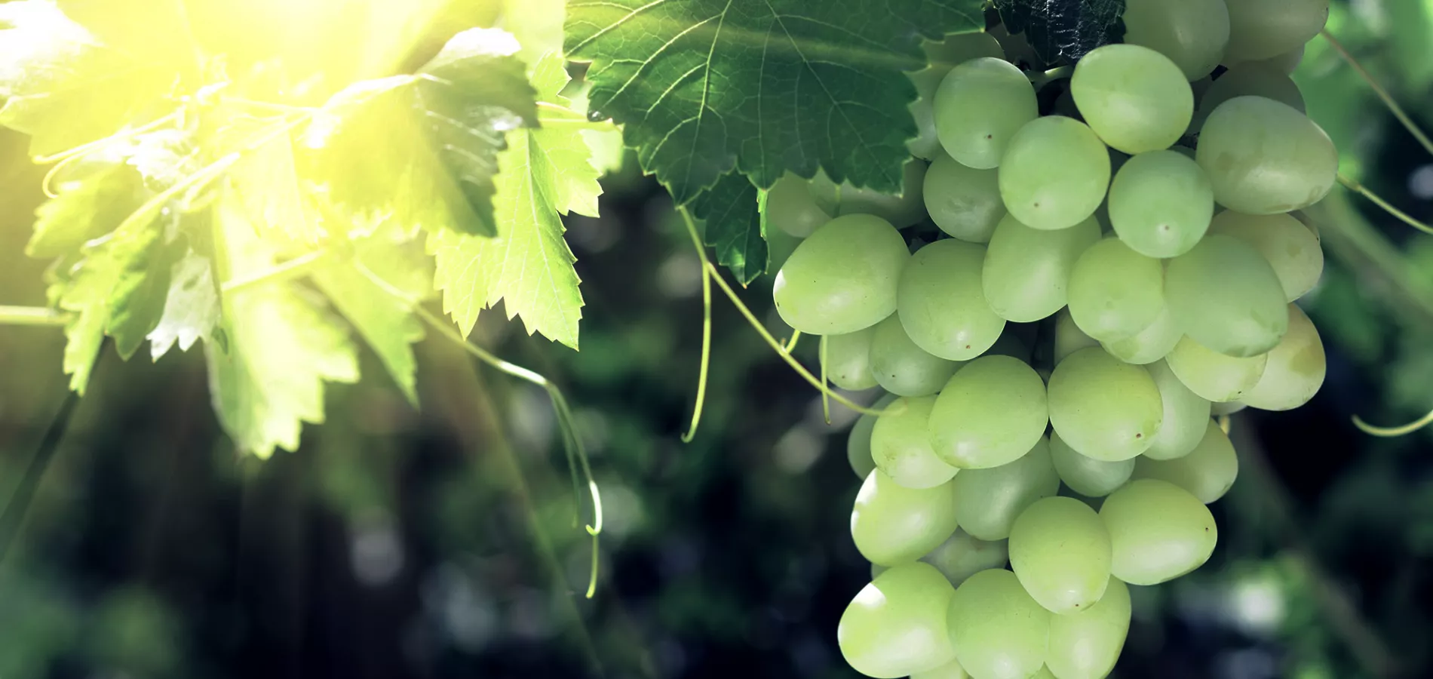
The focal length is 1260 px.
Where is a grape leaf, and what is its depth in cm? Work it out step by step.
Location: (526, 225)
Edges: (469, 331), (560, 62)
Size in the image = sqrt((560 - 469)^2 + (331 - 62)^2) = 284 px
Real size: about 5.2 cm
Distance from the camera = focal length * real size / size in the image = 1260 * 5.2 / 284 = 23.1 cm
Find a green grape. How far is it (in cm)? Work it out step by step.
Location: (1265, 156)
Edges: (1200, 135), (1333, 179)
Size in the image = sqrt((1333 - 1200)^2 + (179 - 135)^2) = 140 px
Real size: about 2.2 cm
Distance from the camera = focal length * real size / size in the image = 1260 * 2.2 / 140 = 19.8 cm
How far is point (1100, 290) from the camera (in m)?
0.197
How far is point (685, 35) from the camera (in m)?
0.201
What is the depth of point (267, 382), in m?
0.313
